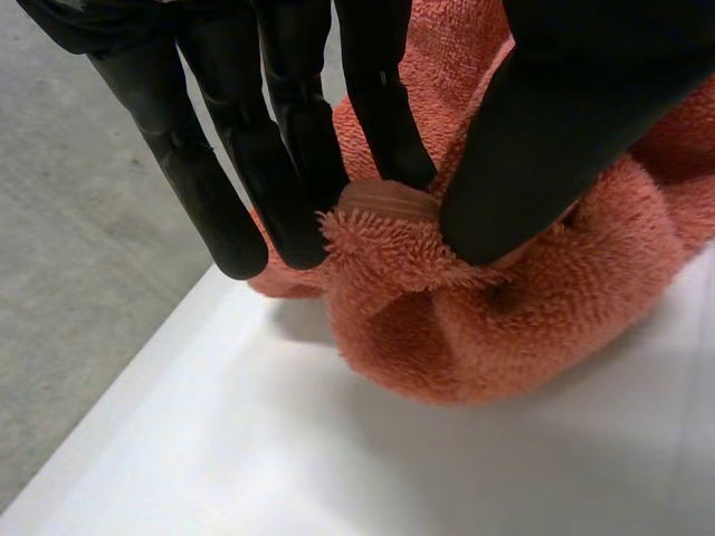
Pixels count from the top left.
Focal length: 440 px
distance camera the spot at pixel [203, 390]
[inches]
11.4 inches
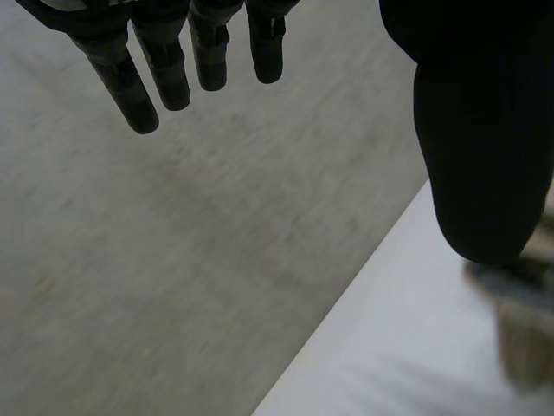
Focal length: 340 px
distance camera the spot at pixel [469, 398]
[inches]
10.8 inches
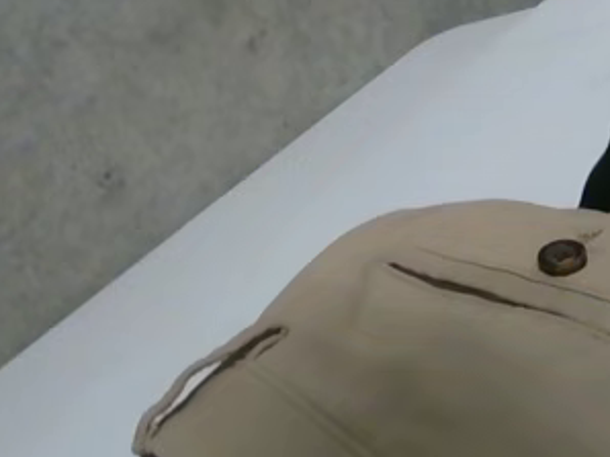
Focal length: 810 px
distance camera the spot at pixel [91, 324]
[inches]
26.0 inches
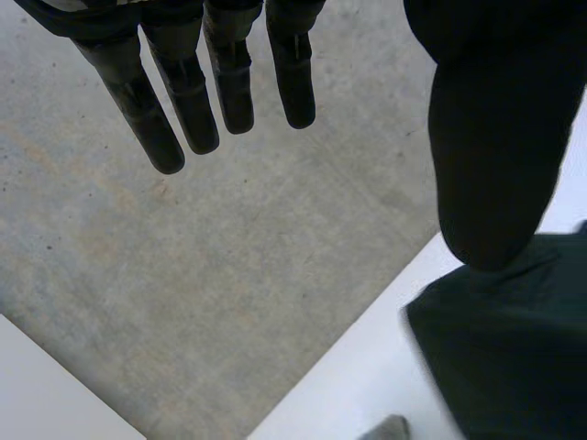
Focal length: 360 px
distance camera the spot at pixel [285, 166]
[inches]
25.0 inches
